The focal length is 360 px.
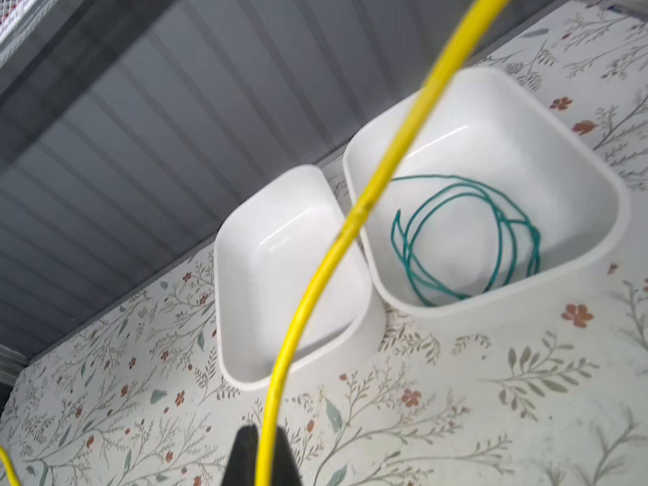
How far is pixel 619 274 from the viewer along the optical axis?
0.289 m

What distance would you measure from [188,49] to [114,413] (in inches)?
18.53

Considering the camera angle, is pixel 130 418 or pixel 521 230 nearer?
pixel 521 230

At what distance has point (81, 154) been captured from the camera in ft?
1.580

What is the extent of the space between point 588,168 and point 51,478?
0.685 m

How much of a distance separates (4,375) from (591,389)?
3.240 feet

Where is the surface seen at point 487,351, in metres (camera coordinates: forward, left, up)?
(0.298, -0.120, -0.077)

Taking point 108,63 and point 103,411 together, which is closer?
point 108,63

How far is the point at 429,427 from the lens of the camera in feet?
0.940

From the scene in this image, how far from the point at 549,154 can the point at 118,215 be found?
1.889 ft

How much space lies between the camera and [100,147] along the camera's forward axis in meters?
0.483

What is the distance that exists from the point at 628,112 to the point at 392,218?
207mm

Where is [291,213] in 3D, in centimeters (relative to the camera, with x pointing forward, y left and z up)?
(48.2, 4.8, 3.7)

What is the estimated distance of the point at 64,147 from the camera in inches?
18.47

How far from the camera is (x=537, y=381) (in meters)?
0.275

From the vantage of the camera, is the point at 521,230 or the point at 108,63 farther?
the point at 108,63

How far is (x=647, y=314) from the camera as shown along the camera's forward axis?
270 millimetres

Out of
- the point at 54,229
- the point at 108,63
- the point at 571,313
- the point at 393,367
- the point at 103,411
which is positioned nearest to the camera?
the point at 571,313

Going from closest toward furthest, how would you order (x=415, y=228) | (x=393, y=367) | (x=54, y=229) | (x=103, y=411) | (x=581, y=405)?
(x=581, y=405) < (x=393, y=367) < (x=415, y=228) < (x=103, y=411) < (x=54, y=229)

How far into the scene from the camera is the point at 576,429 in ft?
0.826

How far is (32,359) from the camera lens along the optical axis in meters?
0.737

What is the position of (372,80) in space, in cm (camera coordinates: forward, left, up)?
(52.4, -6.3, 21.4)

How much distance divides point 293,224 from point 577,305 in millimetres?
302
